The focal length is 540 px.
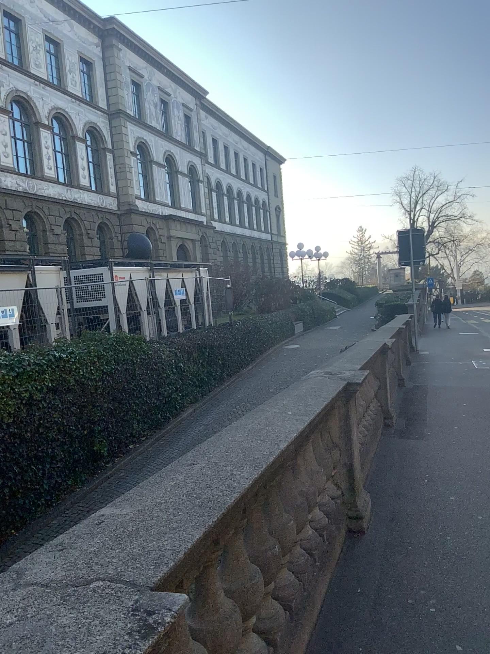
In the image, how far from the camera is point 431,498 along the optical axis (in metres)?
4.22

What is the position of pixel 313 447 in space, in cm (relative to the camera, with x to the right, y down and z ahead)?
(39, 72, 306)

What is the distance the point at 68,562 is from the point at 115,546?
106 millimetres

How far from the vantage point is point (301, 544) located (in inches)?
108

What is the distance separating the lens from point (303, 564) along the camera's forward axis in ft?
8.82

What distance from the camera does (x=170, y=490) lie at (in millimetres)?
1502

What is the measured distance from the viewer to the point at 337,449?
380 cm

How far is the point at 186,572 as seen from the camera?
1.21 meters

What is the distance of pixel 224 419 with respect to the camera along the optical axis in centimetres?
255

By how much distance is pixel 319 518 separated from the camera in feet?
10.1

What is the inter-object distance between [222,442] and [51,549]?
932 millimetres

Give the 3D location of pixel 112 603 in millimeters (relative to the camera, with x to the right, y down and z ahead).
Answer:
(-234, 503, 965)

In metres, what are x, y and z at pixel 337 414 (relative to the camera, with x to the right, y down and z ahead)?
(0.64, 0.65, 3.76)

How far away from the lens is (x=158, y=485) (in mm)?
1540

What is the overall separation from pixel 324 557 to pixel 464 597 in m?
0.75
